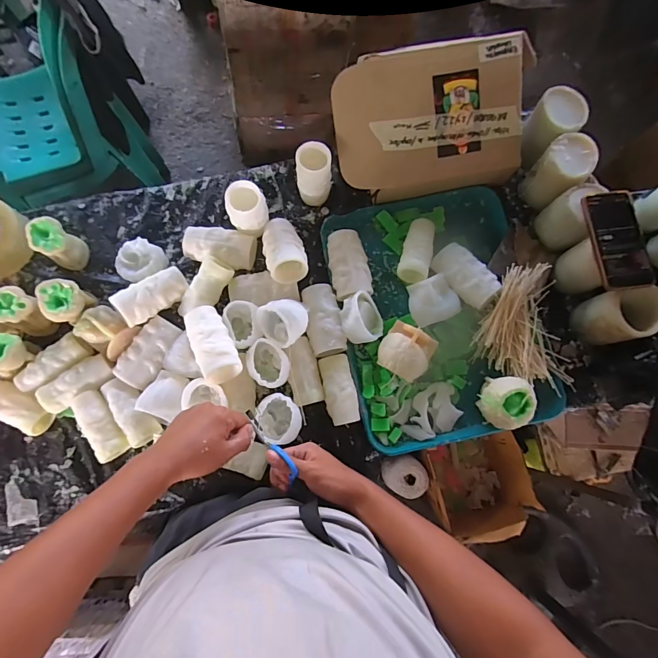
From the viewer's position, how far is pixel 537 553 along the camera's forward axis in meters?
1.191

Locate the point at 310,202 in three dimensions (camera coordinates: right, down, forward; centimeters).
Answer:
(-3.4, -23.3, 71.0)

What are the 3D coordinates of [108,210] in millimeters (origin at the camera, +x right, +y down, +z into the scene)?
(-408, -219, 712)

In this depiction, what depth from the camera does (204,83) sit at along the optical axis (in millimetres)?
1545

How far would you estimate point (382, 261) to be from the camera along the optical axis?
706mm

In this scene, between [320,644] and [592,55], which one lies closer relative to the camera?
[320,644]

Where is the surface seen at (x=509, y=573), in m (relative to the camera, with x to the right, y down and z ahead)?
(0.574, 0.777, 1.225)

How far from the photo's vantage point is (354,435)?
654 millimetres

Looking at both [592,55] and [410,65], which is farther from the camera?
[592,55]

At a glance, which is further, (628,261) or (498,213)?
(498,213)

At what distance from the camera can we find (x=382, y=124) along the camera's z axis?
62.9cm

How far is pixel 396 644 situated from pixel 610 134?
6.185 feet

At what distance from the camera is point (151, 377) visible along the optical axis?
628 millimetres

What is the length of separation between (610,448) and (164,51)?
2103mm

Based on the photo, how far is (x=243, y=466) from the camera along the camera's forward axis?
0.600 m

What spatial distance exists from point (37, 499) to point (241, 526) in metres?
0.402

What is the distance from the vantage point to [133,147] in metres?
1.116

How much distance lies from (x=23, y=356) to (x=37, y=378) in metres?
0.041

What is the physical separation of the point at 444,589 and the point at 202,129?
1.633 meters

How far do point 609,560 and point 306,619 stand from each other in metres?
1.421

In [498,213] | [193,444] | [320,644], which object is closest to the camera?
[320,644]

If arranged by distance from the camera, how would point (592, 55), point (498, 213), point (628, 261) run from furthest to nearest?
point (592, 55) → point (498, 213) → point (628, 261)

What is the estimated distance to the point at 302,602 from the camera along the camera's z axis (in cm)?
29.9
